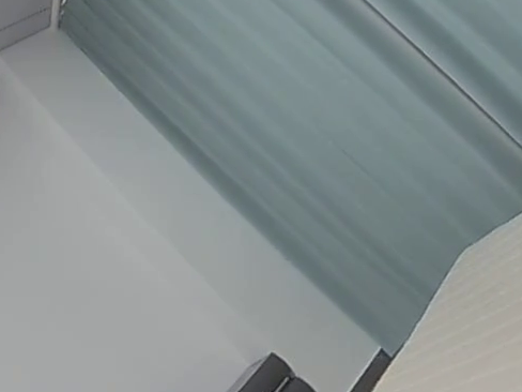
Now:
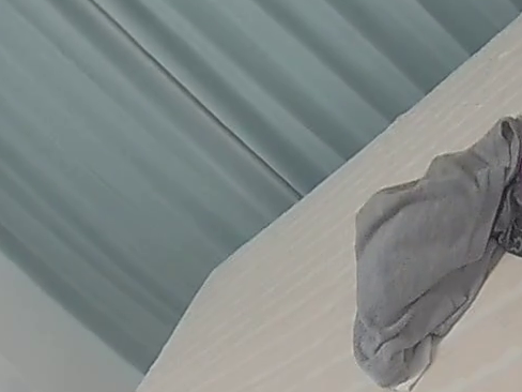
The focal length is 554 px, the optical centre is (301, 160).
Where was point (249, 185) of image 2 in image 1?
[504, 170]
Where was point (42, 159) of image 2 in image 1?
[289, 134]
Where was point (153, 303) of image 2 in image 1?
[393, 277]
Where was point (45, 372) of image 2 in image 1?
[282, 333]
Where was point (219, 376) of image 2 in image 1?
[500, 370]
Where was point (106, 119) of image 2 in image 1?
[356, 97]
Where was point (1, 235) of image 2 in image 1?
[243, 202]
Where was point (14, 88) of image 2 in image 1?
[262, 67]
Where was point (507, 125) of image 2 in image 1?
out of view
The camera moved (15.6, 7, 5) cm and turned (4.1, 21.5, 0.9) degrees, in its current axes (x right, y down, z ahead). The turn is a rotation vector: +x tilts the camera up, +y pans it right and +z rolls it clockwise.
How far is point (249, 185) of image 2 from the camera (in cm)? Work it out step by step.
Match in image 1: (504, 170)
Lens distortion: too large to triangulate
Depth by eye ≈ 207.7 cm
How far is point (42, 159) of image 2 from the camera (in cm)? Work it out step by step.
Match in image 1: (289, 134)
Lens distortion: too large to triangulate
Depth by eye ≈ 234.7 cm
